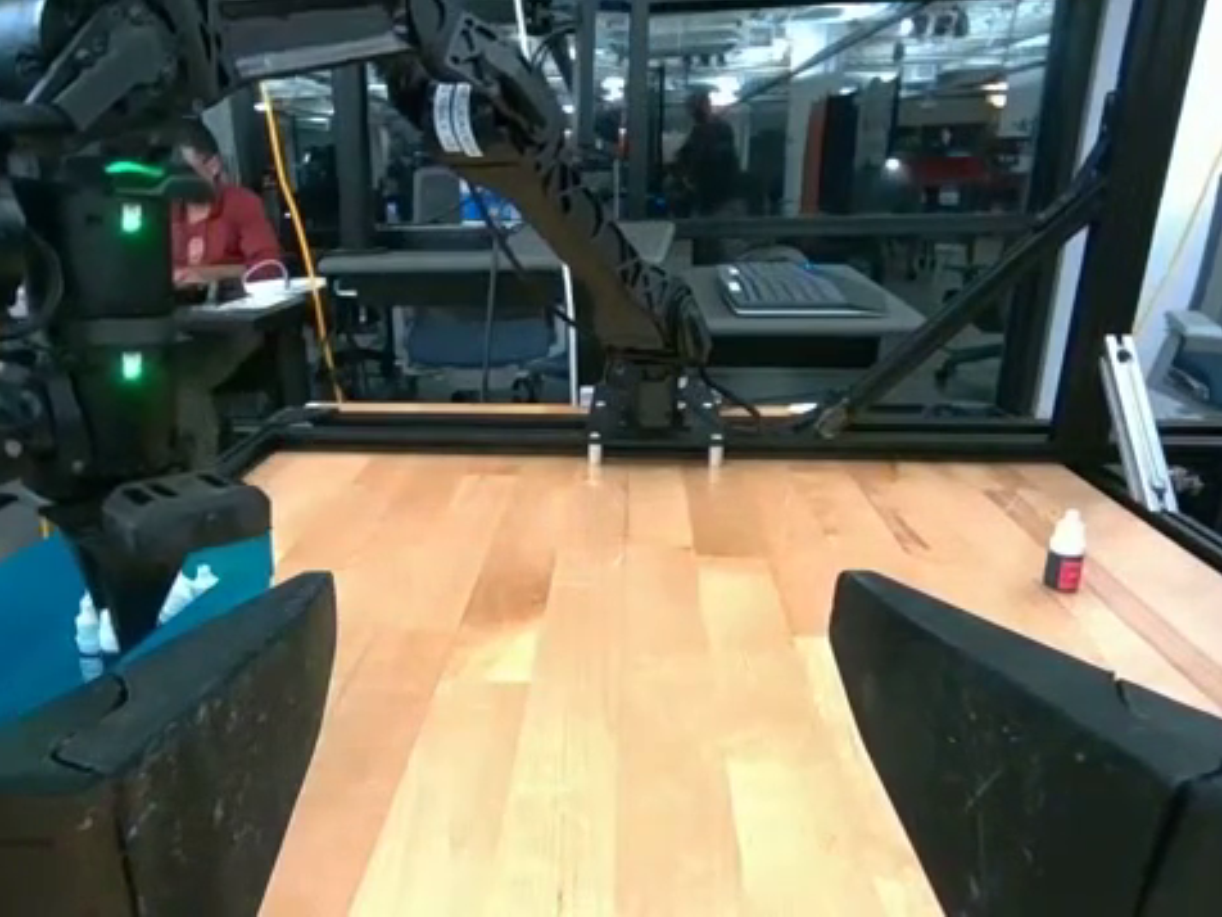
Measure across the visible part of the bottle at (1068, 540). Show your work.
Real size ≈ 5.2 cm
Edge pixels: (1059, 592), (1075, 508)
Apparent size = sqrt((1075 - 1059)^2 + (592 - 508)^2) = 86 px
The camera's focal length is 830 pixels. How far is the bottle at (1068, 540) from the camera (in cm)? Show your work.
Distance from the camera = focal length * real size / apparent size = 830 * 5.2 / 86 = 50.2 cm
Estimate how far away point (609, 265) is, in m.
0.620
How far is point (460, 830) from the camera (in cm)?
32.7
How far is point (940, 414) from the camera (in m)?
0.804
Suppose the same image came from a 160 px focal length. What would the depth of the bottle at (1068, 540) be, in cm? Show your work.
Distance from the camera = focal length * real size / apparent size = 160 * 5.2 / 86 = 9.7 cm
